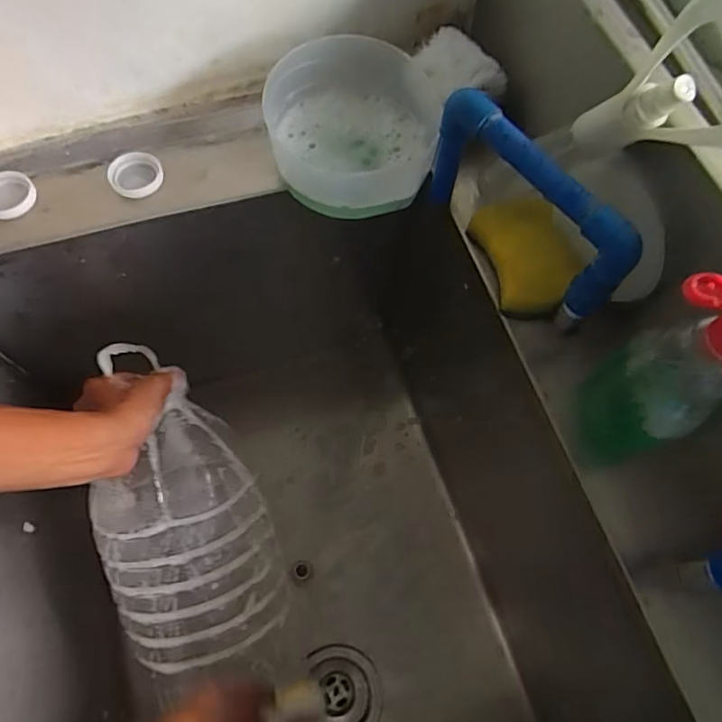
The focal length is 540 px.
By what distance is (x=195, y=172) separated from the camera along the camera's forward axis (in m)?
0.496

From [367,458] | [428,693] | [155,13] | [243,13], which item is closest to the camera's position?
[155,13]

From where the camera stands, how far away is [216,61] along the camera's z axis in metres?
0.500

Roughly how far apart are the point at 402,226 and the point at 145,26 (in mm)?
329

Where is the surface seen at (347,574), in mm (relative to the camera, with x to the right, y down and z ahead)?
(-17, 285, 728)

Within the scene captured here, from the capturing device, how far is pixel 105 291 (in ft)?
1.793

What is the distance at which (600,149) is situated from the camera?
1.231ft

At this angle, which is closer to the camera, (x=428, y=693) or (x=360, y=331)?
(x=428, y=693)

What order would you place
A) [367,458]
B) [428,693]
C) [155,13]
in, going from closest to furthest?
[155,13], [428,693], [367,458]

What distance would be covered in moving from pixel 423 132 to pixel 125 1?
25.9 cm

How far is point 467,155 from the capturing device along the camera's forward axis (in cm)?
48.7

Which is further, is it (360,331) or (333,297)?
(360,331)

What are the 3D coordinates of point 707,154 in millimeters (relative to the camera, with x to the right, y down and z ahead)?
(207, -123, 326)

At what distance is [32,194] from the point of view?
46.9 centimetres

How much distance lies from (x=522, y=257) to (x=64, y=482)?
1.345ft

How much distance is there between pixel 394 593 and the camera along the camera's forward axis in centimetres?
72.0

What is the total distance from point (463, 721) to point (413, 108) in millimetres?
702

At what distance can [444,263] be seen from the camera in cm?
72.0

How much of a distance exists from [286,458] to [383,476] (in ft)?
0.464

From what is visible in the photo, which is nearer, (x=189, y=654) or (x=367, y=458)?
(x=189, y=654)

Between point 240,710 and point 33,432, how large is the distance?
307 millimetres

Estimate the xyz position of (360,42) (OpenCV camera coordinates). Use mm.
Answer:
(0, -283, 485)

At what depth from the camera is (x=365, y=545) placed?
29.30 inches
